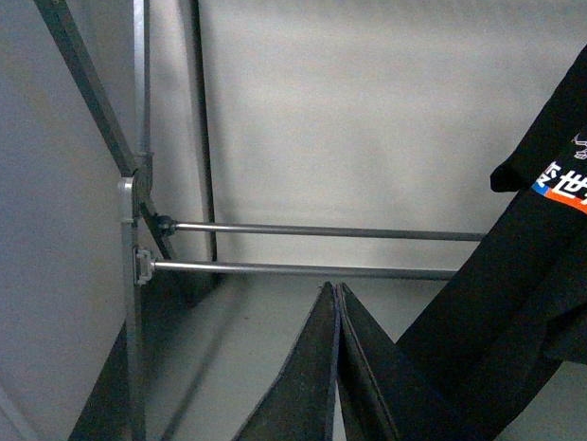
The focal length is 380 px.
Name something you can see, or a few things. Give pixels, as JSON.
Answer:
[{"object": "shirt", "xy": [521, 295]}]

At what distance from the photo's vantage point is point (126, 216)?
82.5 centimetres

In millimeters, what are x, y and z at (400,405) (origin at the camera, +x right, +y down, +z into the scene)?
(18, 31, 62)

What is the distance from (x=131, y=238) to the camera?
842 mm

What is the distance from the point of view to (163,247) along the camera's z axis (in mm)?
1099

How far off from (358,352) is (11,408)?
0.820 metres

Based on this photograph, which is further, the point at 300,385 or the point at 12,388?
the point at 12,388

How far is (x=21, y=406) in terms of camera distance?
0.666 metres

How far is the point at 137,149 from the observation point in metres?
0.898

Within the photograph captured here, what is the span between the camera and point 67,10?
54.4cm

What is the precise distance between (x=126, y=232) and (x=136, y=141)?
22.2 centimetres

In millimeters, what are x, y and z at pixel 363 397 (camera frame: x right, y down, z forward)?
(13, 34, 71)

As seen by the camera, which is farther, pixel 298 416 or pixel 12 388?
pixel 12 388

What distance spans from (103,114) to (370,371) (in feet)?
2.427

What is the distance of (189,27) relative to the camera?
1.081 metres

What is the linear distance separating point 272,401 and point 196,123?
125.2 centimetres

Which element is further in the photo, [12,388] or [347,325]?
[12,388]

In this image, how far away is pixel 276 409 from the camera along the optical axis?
2.38 inches
